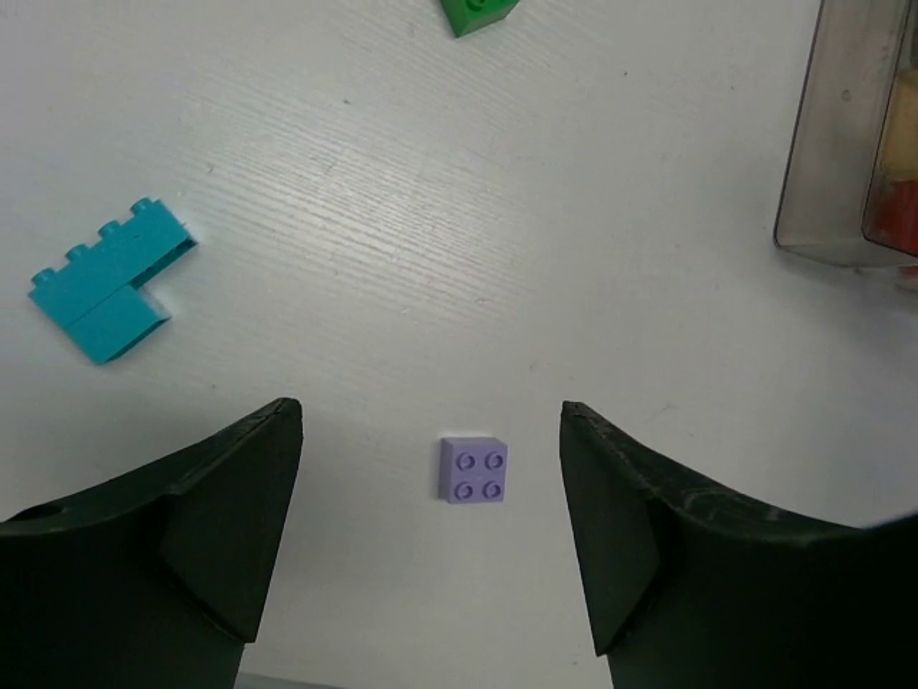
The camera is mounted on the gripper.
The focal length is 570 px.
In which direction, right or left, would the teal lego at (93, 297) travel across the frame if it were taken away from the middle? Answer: left
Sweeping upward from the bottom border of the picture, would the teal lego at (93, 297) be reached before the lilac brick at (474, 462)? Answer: no
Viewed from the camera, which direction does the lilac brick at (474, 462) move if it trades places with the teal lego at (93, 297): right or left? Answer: left
